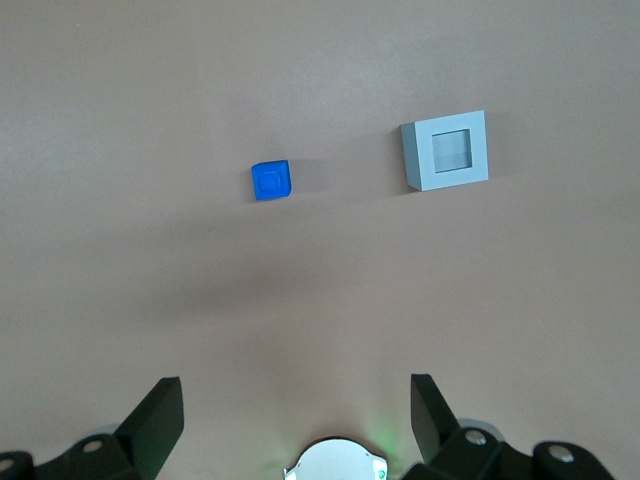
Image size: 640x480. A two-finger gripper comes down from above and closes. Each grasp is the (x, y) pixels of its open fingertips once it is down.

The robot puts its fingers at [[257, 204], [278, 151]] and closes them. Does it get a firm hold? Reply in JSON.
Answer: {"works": true}

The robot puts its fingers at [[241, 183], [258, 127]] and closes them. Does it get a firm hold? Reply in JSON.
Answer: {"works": false, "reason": "slips"}

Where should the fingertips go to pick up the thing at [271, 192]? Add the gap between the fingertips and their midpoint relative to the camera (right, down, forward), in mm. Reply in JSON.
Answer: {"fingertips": [[248, 182], [296, 177]], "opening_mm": 66, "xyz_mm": [-72, -84, 534]}

